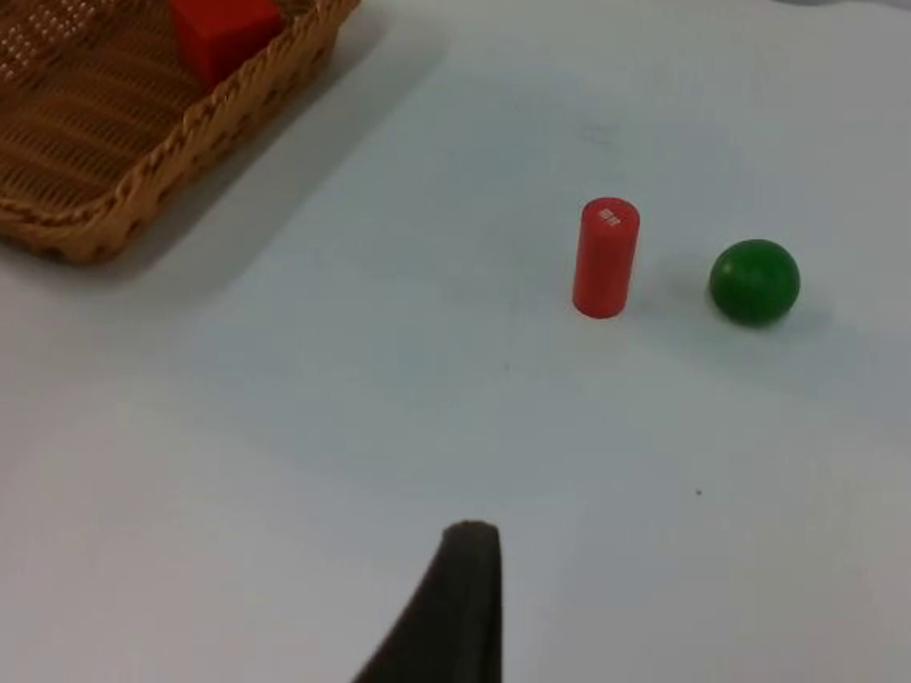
Prompt: Does the right side of the frame lie nearer to the ball than the left side does?
Response: yes

Prompt: If a zoomed-in crop is centered on the red cylinder @ (611, 221) and I want it on the ball instead, which way do I slide the crop, left or right?
Response: right

Prompt: Cropping away the upper part of the picture bit by bit, which of the red cube @ (224, 16) or the red cylinder @ (611, 221) is the last to remain?
Response: the red cylinder

Prompt: Does hugging the right side of the frame give less or more clearance from the red cylinder @ (611, 221) than hugging the left side?
Response: less

